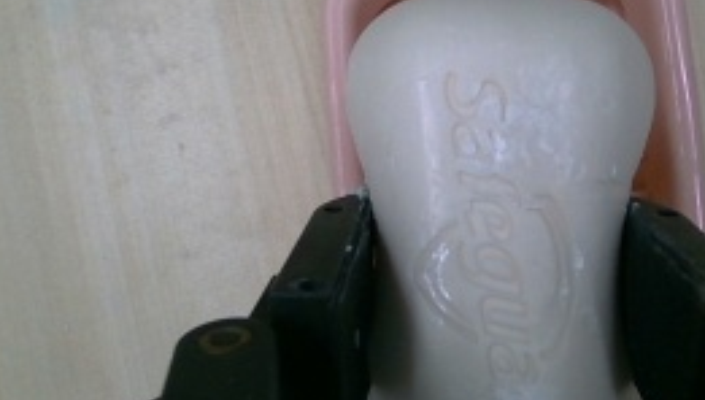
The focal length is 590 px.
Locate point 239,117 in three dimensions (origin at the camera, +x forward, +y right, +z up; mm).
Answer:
(171, -31, 23)

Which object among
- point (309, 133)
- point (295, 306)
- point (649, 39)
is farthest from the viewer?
point (309, 133)

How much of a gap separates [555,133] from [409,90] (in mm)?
20

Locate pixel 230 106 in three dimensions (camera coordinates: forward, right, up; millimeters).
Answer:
(172, -33, 26)

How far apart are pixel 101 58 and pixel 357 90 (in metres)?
0.12

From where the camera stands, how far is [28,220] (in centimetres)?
17.9

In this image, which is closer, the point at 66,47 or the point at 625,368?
the point at 625,368

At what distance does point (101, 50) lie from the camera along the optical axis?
17.7cm

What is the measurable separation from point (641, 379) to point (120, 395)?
14.7cm

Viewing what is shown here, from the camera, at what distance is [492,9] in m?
0.08

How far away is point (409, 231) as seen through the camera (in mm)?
78

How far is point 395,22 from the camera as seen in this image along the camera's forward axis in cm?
8.1

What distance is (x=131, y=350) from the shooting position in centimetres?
17.5

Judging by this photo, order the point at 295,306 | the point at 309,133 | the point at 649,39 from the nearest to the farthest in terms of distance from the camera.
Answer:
the point at 295,306, the point at 649,39, the point at 309,133

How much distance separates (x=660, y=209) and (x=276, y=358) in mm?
59

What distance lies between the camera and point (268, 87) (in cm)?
17.0

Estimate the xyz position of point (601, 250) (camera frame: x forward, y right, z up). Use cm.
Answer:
(7.6, 3.4, -0.7)

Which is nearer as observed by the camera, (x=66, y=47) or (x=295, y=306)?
(x=295, y=306)

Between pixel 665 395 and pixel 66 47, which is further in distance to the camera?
pixel 66 47

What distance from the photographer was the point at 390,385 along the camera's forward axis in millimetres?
80

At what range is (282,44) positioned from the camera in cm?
17.0

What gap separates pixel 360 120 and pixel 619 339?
0.157 feet
